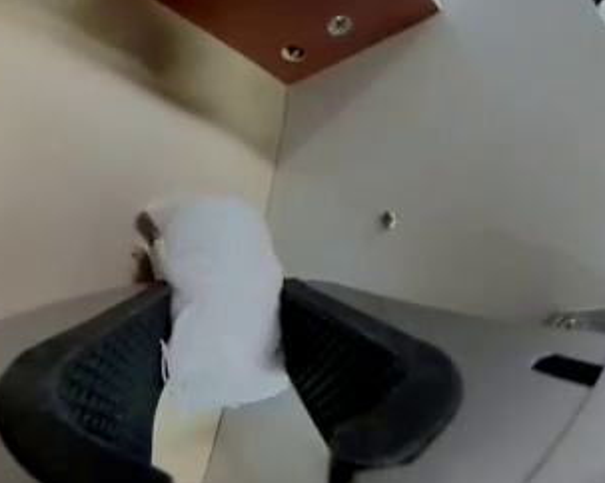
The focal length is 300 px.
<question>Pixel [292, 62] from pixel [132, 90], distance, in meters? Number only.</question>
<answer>0.088</answer>
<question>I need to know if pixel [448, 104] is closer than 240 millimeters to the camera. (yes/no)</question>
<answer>yes</answer>
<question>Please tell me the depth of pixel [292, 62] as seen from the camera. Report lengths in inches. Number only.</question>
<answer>5.7</answer>
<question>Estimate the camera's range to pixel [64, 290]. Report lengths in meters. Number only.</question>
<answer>0.094</answer>
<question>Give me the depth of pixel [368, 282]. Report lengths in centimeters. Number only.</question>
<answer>12.2</answer>
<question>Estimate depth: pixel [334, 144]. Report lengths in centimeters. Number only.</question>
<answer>14.0</answer>
